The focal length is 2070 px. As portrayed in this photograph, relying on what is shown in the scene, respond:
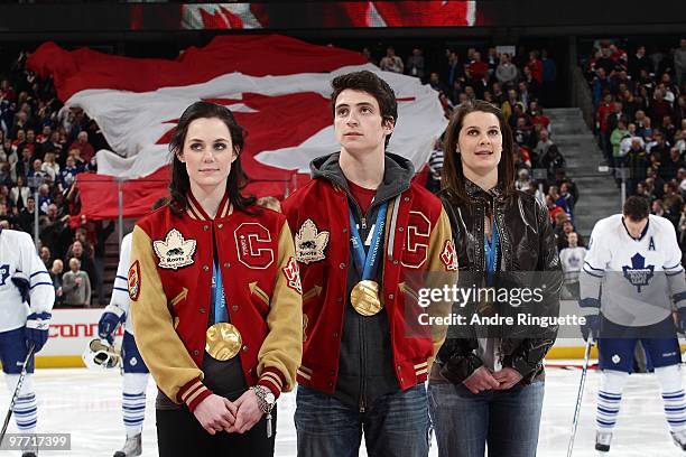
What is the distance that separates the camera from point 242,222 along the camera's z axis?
19.7ft

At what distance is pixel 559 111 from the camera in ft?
133

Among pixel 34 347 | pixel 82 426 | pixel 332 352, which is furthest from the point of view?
pixel 82 426

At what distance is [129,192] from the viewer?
2661 cm

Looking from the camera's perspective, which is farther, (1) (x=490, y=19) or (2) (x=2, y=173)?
(1) (x=490, y=19)

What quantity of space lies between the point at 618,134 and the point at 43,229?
1124 cm

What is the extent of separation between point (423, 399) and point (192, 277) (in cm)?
79

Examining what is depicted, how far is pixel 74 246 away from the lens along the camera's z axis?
25661 millimetres

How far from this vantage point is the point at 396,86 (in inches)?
1431

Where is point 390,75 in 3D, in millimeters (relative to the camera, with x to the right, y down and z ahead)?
(849, -2727, 36813)

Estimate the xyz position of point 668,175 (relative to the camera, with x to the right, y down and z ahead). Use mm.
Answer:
(4483, -733, 28430)

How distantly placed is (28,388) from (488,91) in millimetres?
25495

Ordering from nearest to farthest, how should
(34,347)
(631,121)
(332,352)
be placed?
(332,352)
(34,347)
(631,121)

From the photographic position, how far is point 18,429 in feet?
43.8

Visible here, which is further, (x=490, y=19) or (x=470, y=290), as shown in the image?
(x=490, y=19)

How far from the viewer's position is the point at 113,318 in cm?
1202

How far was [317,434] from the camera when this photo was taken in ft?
19.3

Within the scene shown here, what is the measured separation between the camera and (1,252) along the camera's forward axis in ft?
41.5

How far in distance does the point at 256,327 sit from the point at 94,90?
30106 millimetres

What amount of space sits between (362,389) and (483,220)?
3.09 feet

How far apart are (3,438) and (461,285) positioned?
7.41 metres

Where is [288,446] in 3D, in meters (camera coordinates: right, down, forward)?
(-0.35, 1.41, 13.38)

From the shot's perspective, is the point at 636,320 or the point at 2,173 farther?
the point at 2,173
